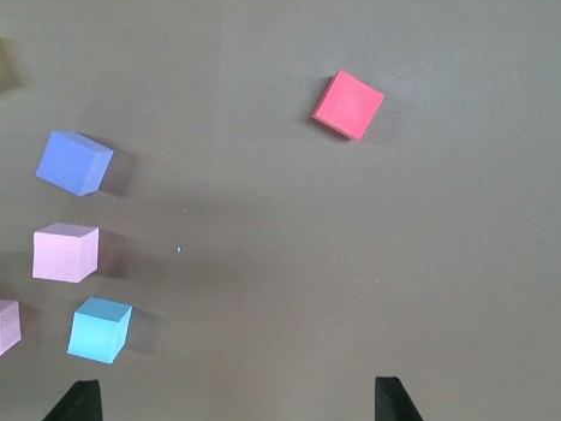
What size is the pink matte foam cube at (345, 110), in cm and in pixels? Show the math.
Physical span ≈ 6.0 cm
Endpoints: (335, 129), (361, 82)
Apparent span = √((361 − 335)² + (129 − 82)²) = 54 px
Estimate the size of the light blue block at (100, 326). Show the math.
Physical span ≈ 7.9 cm
Endpoints: (93, 358), (106, 300)
Apparent span = √((106 − 93)² + (358 − 300)²) = 59 px
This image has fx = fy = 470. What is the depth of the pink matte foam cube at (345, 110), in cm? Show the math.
Distance = focal length × physical span ÷ apparent span = 470 × 6.0 ÷ 54 = 52.2 cm
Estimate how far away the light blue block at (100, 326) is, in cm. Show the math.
Distance = focal length × physical span ÷ apparent span = 470 × 7.9 ÷ 59 = 62.9 cm
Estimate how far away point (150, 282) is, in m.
0.651
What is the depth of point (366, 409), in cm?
67.7
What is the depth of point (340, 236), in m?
0.631
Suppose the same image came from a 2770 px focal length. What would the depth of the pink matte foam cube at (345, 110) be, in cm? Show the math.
Distance = focal length × physical span ÷ apparent span = 2770 × 6.0 ÷ 54 = 307.8 cm
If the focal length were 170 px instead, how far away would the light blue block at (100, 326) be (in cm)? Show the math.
Distance = focal length × physical span ÷ apparent span = 170 × 7.9 ÷ 59 = 22.8 cm
